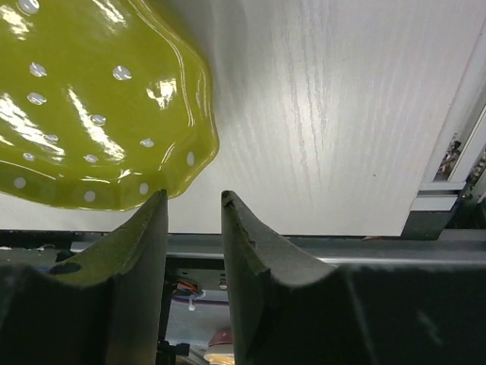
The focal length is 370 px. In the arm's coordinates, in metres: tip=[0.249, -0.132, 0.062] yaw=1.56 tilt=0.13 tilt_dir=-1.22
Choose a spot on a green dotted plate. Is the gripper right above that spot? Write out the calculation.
Green dotted plate: pixel (55, 84)
Going straight down, the gripper lands at: (202, 137)
Error right in the picture ≈ -0.070 m
Error up in the picture ≈ 0.013 m
Picture right, in the arm's axes = (cos(yaw), sin(yaw)) = (cos(1.56), sin(1.56)) = (0.011, 1.000)
Picture up, in the arm's axes = (-sin(yaw), cos(yaw)) = (-1.000, 0.011)
Move = error right · picture right + error up · picture up = -0.070 · (0.011, 1.000) + 0.013 · (-1.000, 0.011) = (-0.014, -0.070) m
New position = tip + move = (0.249, -0.132) + (-0.014, -0.070) = (0.235, -0.202) m
Distance to move = √((-0.014)² + (-0.070)²) = 0.071 m
Lined up (within 0.02 m)? 0.071 ≥ 0.02, so no
